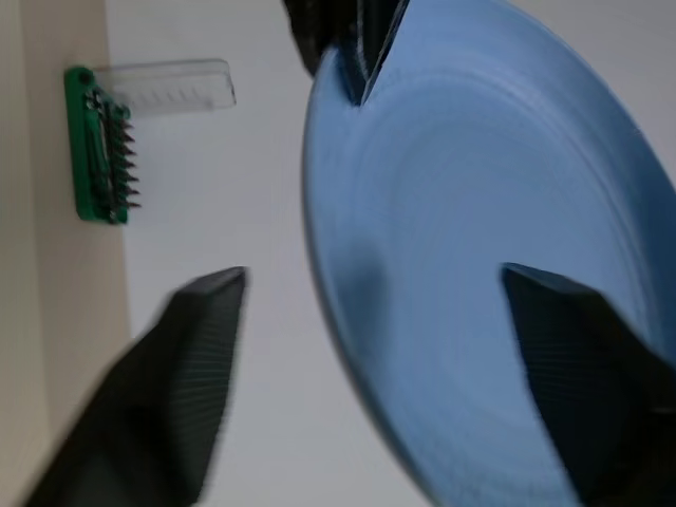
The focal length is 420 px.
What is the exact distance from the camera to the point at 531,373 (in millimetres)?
89

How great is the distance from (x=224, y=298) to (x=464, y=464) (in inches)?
2.86

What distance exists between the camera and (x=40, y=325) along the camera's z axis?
31.9 cm

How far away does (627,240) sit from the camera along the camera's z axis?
0.186m

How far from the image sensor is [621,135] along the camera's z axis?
7.85 inches

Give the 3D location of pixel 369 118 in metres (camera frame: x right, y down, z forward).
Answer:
(0.012, -0.043, 0.134)

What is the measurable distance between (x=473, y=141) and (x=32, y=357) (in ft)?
1.095

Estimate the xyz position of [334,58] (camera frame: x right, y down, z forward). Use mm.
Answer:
(1, -51, 109)

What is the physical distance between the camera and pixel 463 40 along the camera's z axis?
0.544 feet

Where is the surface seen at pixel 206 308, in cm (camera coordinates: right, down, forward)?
(-2.3, 1.0, 7.5)

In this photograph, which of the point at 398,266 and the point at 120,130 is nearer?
the point at 398,266

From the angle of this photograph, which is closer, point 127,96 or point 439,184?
point 439,184

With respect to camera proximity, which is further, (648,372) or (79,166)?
(79,166)

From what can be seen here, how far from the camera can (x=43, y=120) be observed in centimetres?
36.2

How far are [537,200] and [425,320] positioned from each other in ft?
0.281

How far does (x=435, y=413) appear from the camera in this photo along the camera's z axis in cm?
10.8

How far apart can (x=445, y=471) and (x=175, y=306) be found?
75 millimetres

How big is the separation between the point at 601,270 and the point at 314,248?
0.142 m

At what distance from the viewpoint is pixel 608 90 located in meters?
0.199

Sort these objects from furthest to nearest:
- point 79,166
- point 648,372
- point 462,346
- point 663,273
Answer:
point 79,166, point 663,273, point 462,346, point 648,372

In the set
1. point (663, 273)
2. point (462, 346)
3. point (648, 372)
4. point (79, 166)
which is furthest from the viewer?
point (79, 166)

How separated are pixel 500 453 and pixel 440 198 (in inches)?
3.13

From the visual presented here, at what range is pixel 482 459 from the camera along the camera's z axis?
0.105m
